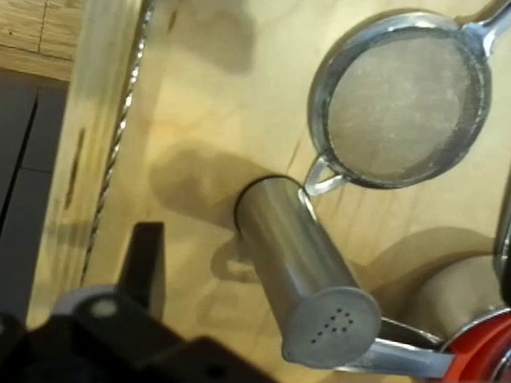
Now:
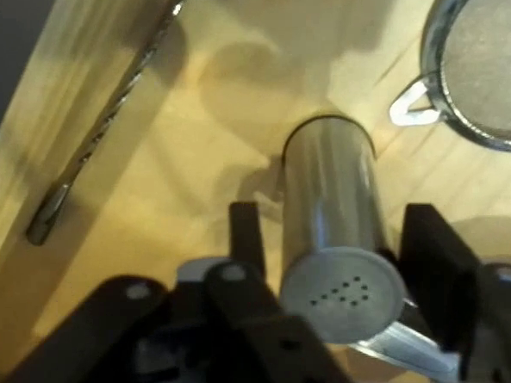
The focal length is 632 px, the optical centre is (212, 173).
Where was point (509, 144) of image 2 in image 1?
[403, 182]
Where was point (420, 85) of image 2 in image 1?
[321, 161]
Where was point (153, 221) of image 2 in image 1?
hidden
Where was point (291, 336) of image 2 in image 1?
on the gripper
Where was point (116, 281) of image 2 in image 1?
on the gripper
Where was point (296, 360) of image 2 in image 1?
on the gripper
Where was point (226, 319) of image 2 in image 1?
on the gripper
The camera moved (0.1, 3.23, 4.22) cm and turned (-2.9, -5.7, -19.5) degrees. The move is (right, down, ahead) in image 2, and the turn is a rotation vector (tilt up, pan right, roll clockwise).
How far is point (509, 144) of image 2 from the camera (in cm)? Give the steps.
In image 1: (403, 182)
Lens distortion: small
Without the rotation = (403, 182) rotated by (2.9, 5.7, 19.5) degrees = (463, 227)
Shift in y = 227 − 144 = 83 px
Pixels from centre = 227 − 173 = 54 px
Depth = (focal length × move down − pixels from centre × move ahead) ÷ shift = (632 × 3.23 − 54 × 4.22) ÷ 83 = (2041.36 − 227.88) ÷ 83 = 1813.48 ÷ 83 = 21.8 cm
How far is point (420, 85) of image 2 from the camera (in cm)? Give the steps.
In image 1: (321, 161)
Lens distortion: small
Without the rotation = (321, 161) rotated by (2.9, 5.7, 19.5) degrees = (389, 178)
Shift in y = 178 − 85 = 93 px
Pixels from centre = 178 − 173 = 5 px
Depth = (focal length × move down − pixels from centre × move ahead) ÷ shift = (632 × 3.23 − 5 × 4.22) ÷ 93 = (2041.36 − 21.1) ÷ 93 = 2020.26 ÷ 93 = 21.7 cm
